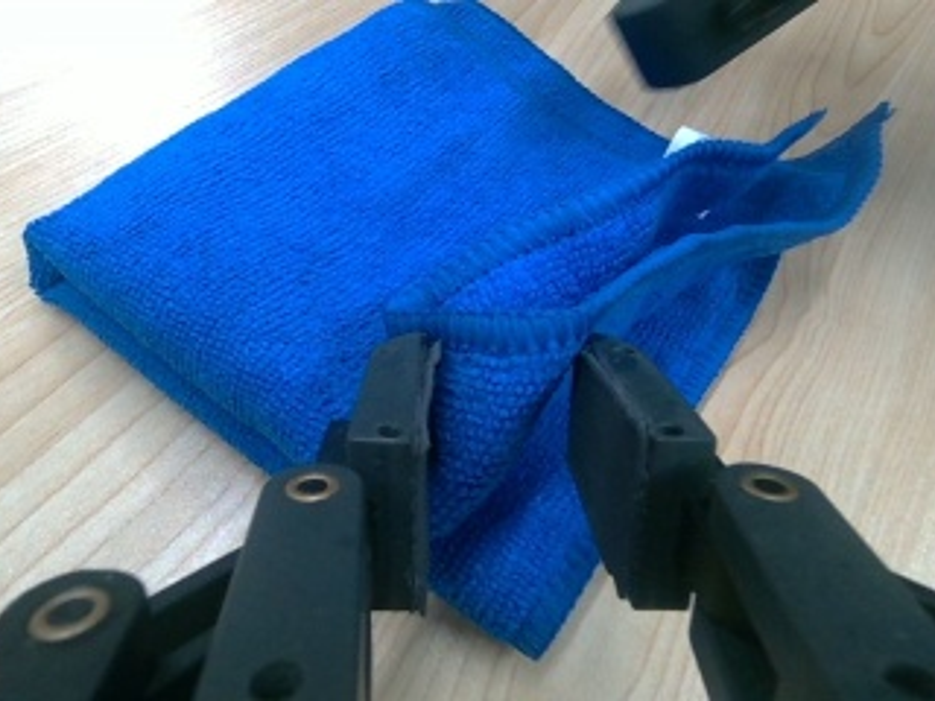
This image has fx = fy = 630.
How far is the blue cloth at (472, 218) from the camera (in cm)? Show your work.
Real size ≈ 13.8 cm
Edge pixels: (272, 76), (705, 384)
Size in the image = √((705 - 272)² + (384 - 76)²) = 531 px
Distance from the camera = focal length × real size / size in the image = 630 × 13.8 / 531 = 16.4 cm
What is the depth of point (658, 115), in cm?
21.9
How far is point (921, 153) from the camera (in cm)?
22.6
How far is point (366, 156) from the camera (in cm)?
16.5
